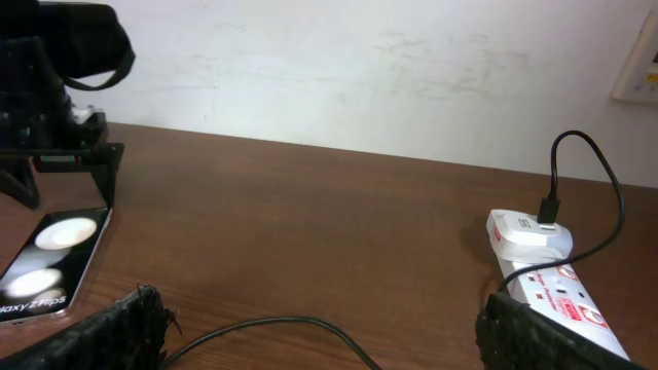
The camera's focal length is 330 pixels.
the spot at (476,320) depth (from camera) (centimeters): 31
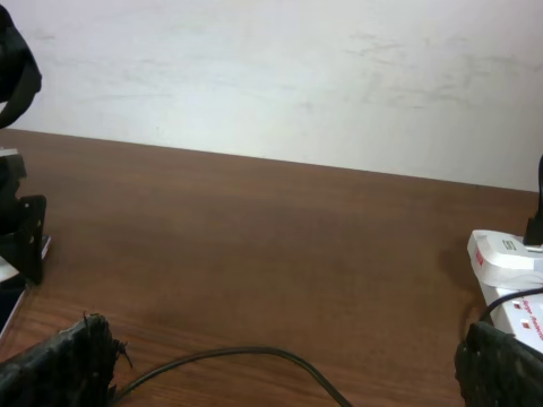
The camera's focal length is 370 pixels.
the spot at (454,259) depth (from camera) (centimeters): 41
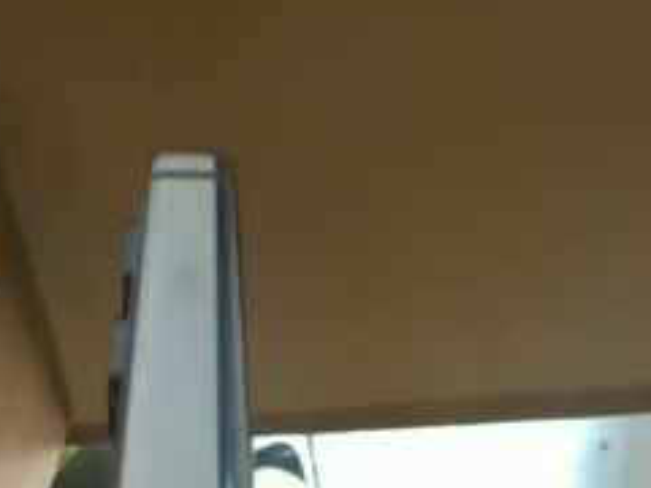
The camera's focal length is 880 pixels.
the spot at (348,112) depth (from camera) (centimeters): 89
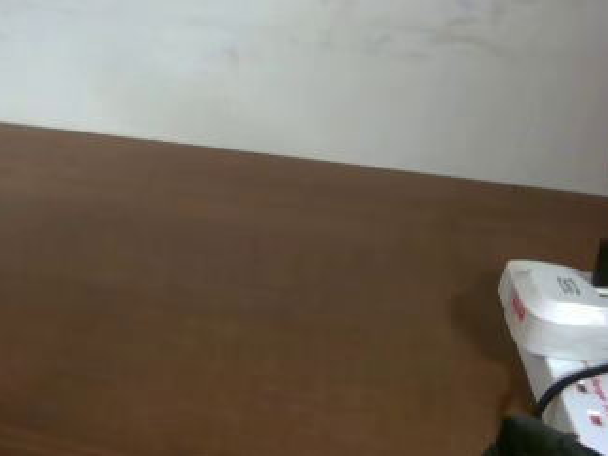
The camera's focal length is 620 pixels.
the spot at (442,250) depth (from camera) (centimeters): 51
